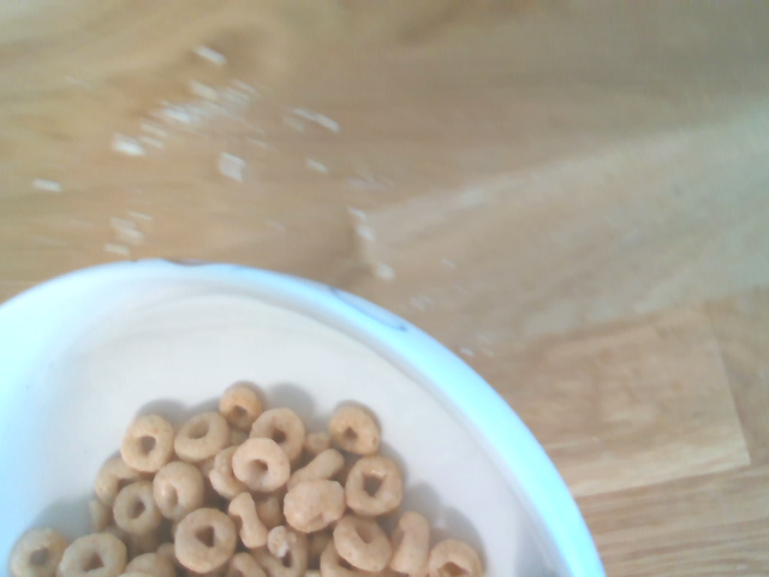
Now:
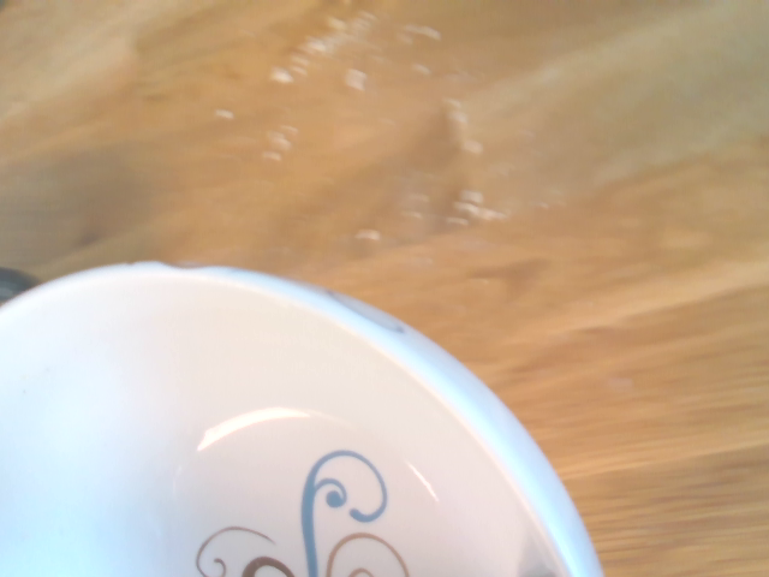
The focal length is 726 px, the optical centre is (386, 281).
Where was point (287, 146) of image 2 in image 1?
[138, 238]
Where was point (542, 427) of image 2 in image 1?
out of view
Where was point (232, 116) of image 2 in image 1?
[59, 189]
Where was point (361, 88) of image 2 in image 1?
[238, 178]
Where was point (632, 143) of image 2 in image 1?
[569, 291]
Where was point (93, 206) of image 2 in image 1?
out of view
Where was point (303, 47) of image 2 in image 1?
[157, 113]
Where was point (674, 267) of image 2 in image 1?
[613, 443]
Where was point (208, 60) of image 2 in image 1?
[24, 110]
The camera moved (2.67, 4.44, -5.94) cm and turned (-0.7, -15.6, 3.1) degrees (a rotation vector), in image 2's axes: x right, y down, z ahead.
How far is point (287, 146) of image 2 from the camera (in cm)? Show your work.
Match in image 1: (138, 238)
Lens distortion: small
With the camera's turn undone = (138, 238) rotated by (0.7, 15.6, -3.1) degrees = (342, 239)
Shift in y = 239 - 146 = 93 px
Pixels from centre = 239 - 281 = -42 px
Depth = (focal length · move down - pixels from centre · move ahead) / shift = (726 · 4.44 - (-42) · (-5.94)) / 93 = (3223.44 - 249.48) / 93 = 2973.96 / 93 = 32.0 cm
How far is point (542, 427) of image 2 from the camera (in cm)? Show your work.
Match in image 1: out of view, so can't triangulate
Estimated depth ≈ 26.3 cm
